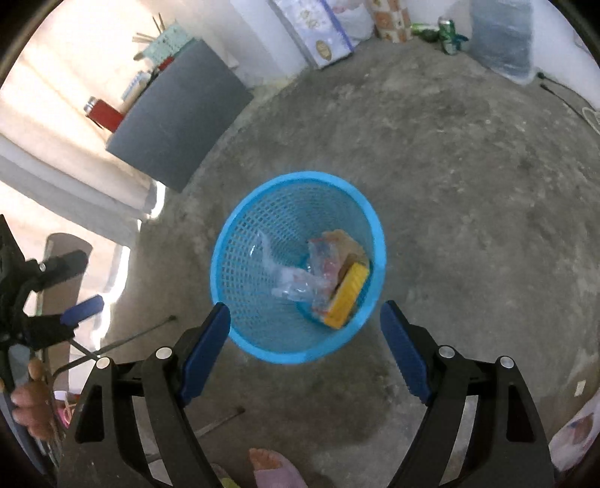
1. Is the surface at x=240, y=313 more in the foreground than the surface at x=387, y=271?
Yep
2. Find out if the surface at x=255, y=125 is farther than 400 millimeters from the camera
Yep
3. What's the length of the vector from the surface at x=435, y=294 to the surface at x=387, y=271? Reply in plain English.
~106 millimeters
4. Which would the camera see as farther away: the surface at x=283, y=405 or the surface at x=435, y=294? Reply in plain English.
Looks like the surface at x=283, y=405.
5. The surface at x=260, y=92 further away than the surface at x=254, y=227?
Yep
